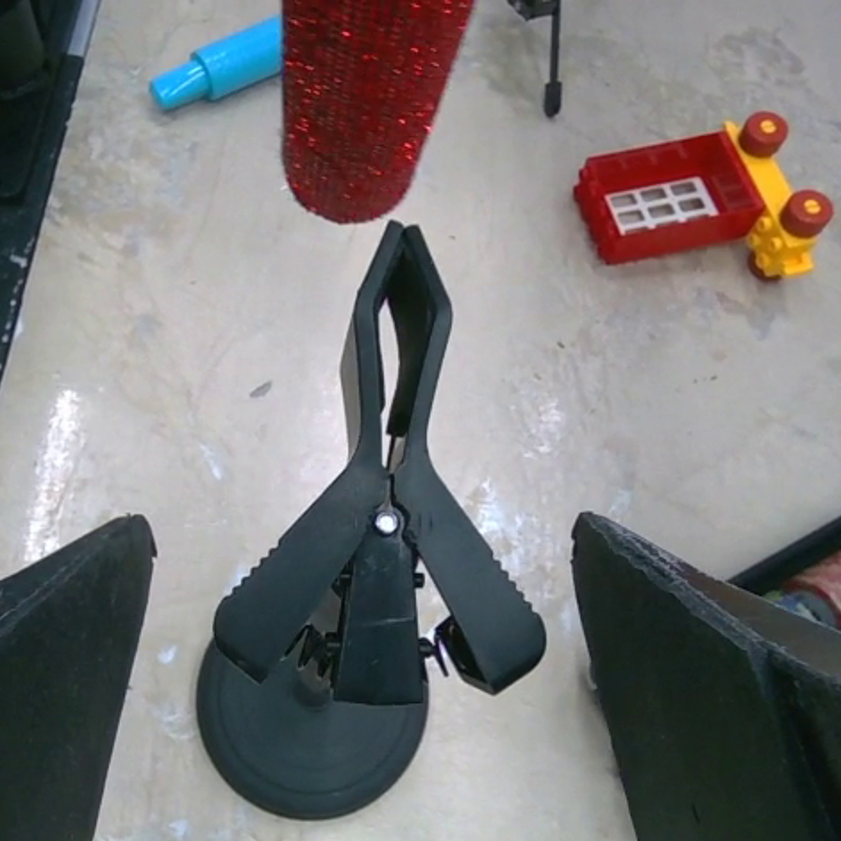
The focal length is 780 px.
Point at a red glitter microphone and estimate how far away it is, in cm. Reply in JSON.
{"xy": [370, 49], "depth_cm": 15.8}
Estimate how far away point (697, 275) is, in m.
0.506
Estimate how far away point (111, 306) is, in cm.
44.6
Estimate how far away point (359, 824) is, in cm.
35.2
